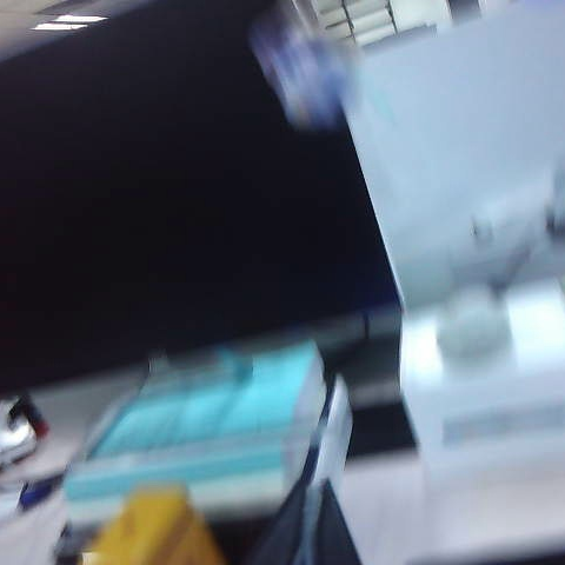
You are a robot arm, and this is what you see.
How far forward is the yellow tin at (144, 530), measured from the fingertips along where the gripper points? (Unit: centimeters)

19 centimeters

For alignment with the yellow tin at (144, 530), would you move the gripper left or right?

left

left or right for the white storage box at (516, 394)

right

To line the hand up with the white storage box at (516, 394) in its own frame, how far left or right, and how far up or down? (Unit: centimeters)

15 centimeters to the right, 27 centimeters down

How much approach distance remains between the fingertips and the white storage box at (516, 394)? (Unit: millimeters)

312 millimeters

